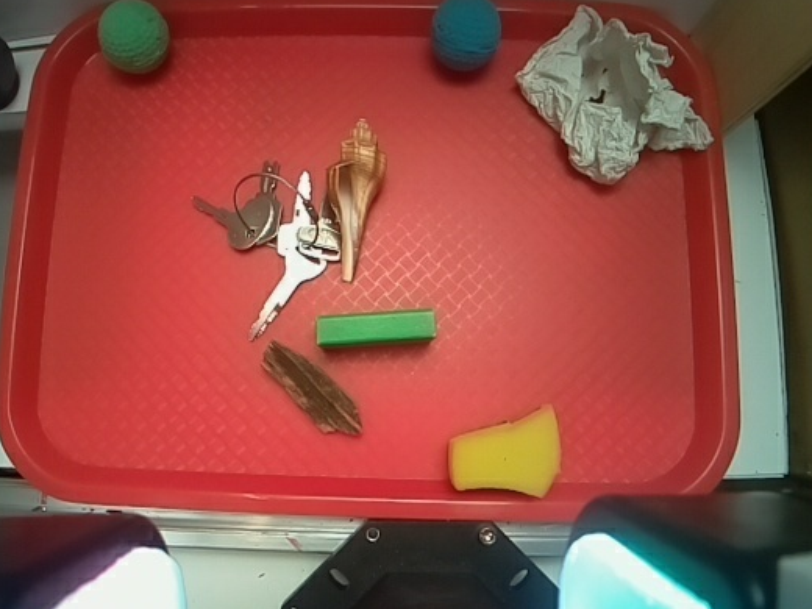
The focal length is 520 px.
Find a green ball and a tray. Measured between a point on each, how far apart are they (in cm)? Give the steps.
Green ball: pixel (133, 33), depth ≈ 28.6 cm
Tray: pixel (581, 289), depth ≈ 29.5 cm
Offset across the image ≈ 30.0 cm
Depth offset = 29.5 − 28.6 = 0.9 cm
Total distance = √(offset across the image² + depth offset²) = √(30.0² + 0.9²) = 30.0 cm
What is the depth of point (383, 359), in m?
0.295
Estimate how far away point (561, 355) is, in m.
0.292
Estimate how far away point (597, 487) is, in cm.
27.9
